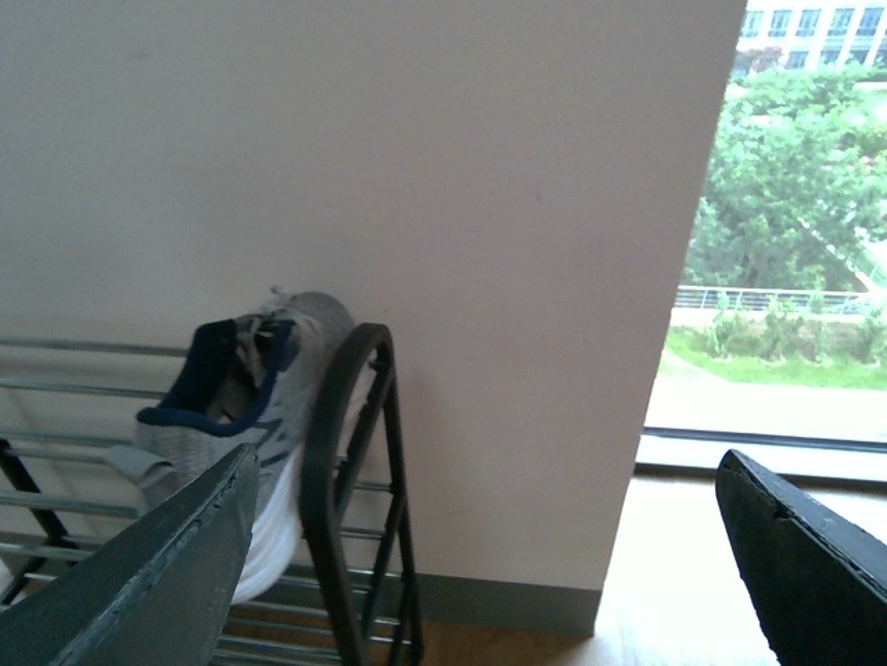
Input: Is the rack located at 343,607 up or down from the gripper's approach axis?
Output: In the gripper's own frame, pointing straight at the rack located at 343,607 requires the gripper to move down.
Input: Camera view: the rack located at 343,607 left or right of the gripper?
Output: My answer: left.
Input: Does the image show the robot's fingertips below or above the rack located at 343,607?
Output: The robot's fingertips appear above the rack located at 343,607 in the image.
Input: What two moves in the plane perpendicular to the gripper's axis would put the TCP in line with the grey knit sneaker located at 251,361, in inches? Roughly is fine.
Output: Go 5 inches to the left and 5 inches down.
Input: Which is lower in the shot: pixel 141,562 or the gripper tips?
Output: Pixel 141,562 is lower in the shot.
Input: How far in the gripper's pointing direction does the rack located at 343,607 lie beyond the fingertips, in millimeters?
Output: Around 142 millimeters to go.
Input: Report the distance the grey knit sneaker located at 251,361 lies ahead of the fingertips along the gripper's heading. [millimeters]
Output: 236 millimeters along the approach axis.
